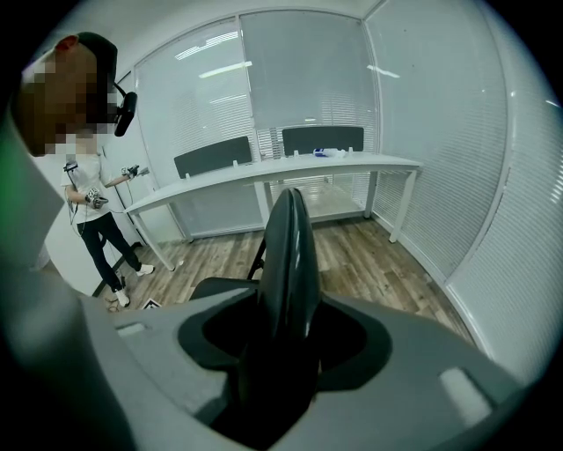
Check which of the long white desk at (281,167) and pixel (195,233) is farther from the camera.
Pixel (195,233) is further.
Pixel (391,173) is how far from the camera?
It's 105.7 cm away.
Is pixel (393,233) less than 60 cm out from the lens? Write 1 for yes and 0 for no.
0
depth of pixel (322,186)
140.0 cm.
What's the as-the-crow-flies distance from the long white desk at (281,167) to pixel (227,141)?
Around 74.7 cm.
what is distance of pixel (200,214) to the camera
It's about 144.2 cm away.
